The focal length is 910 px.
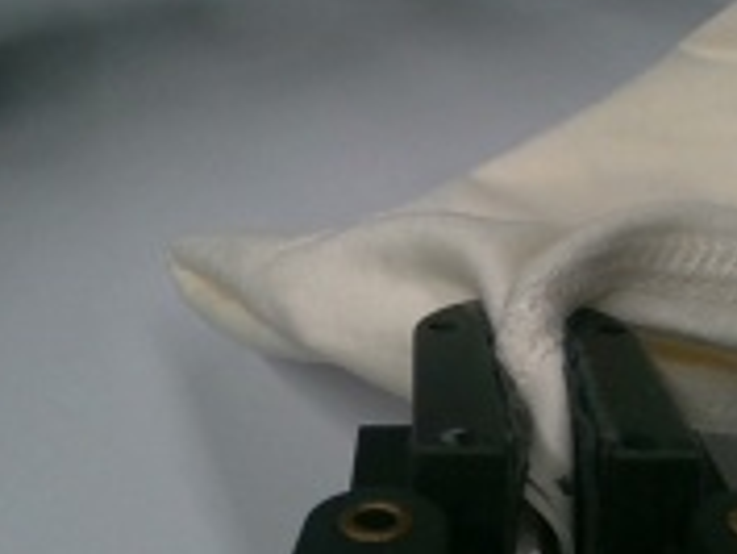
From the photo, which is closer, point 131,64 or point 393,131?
point 393,131

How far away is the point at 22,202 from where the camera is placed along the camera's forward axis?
24.9cm

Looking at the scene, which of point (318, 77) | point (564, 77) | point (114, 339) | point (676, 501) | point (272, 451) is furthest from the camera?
point (318, 77)

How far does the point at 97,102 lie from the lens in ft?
0.888

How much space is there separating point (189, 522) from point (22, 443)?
46 millimetres

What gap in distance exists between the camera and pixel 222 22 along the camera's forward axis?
284 mm

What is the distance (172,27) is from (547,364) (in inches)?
8.97

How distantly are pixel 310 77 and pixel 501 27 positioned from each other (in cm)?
5.5

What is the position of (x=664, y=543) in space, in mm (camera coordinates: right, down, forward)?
(24, 22, 71)

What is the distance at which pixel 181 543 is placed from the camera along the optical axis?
17.3 centimetres

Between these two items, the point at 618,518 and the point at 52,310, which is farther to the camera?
the point at 52,310

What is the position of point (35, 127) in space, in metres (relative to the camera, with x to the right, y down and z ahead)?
(-0.096, -0.043, 0.270)

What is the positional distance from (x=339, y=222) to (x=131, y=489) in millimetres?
77

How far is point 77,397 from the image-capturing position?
0.661 feet

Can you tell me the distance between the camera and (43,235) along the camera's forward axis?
0.238 metres

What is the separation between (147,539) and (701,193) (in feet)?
0.439

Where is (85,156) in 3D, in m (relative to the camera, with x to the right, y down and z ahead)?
(-0.077, -0.033, 0.256)

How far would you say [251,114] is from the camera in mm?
252

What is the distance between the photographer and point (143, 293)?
8.55 inches

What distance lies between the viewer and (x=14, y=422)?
201mm

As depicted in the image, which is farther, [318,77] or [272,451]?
[318,77]

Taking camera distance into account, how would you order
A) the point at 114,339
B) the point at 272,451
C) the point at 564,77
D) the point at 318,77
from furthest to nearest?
the point at 318,77 → the point at 564,77 → the point at 114,339 → the point at 272,451

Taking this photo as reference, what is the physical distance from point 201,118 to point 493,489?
0.199 meters
